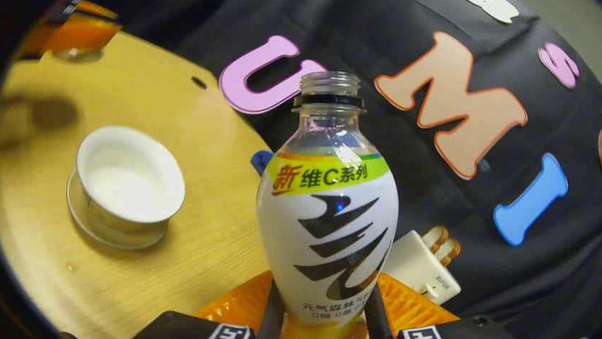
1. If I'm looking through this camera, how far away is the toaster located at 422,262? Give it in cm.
About 32.6 centimeters
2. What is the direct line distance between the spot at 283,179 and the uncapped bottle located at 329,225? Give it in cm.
About 2.4 centimeters
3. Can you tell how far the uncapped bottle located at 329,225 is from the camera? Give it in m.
About 0.075 meters
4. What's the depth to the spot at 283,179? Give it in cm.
About 8.2 centimeters
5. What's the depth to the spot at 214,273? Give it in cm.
About 21.9 centimeters
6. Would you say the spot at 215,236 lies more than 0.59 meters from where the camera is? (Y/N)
N
